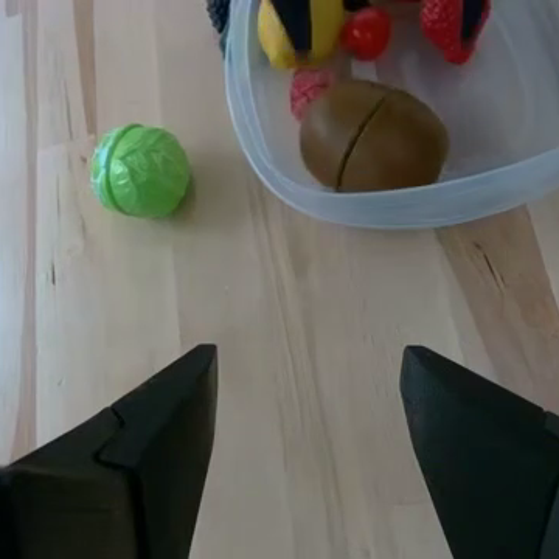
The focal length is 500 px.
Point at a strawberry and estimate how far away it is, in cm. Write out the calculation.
Location: (454, 24)
Edges: (424, 32), (480, 32)
Size in pixels = 480 - 424 = 56 px
Real size ~ 2.5 cm
Distance from the camera = focal length * real size / size in pixels = 500 * 2.5 / 56 = 22.3 cm
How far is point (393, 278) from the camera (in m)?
0.24
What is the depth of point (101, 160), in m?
0.26
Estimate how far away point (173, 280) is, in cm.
26.6
